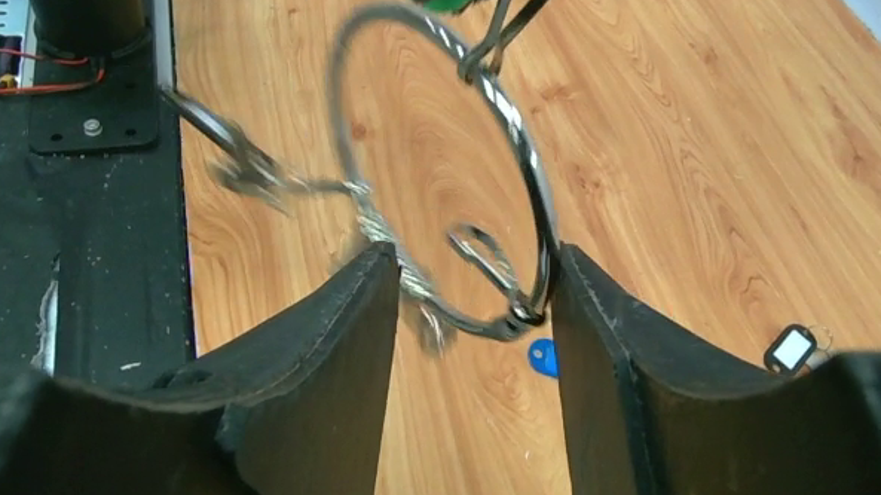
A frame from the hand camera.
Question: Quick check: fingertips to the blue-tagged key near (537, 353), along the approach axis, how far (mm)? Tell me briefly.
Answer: To be level with the blue-tagged key near (537, 353), the gripper must still advance 83 millimeters.

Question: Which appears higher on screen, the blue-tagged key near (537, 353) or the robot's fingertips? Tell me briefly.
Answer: The robot's fingertips are higher in the frame.

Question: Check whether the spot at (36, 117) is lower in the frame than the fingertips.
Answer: No.

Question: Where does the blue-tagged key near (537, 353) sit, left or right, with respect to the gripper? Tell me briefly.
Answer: The blue-tagged key near (537, 353) lies to the gripper's right.

